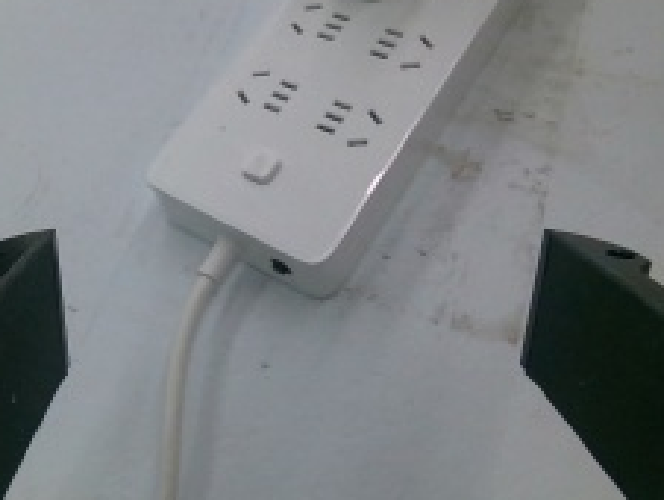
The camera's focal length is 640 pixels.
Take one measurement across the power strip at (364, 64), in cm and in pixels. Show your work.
True size ≈ 8.4 cm
Edge pixels: (284, 12), (446, 118)
Size in pixels = sqrt((446 - 284)^2 + (118 - 12)^2) = 194 px
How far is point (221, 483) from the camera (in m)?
0.22
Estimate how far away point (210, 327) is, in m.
0.25
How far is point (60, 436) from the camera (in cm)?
24.4
